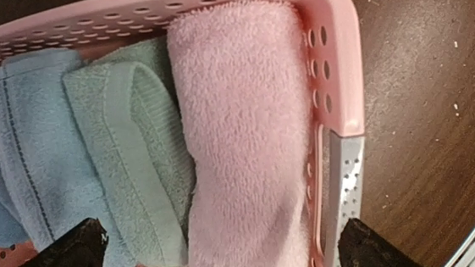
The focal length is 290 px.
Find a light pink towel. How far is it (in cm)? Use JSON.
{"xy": [238, 54], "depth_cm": 11.7}
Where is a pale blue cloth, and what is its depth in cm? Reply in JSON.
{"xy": [53, 185], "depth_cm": 14.2}
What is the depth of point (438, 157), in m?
0.185
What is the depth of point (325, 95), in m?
0.118
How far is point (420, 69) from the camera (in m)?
0.179
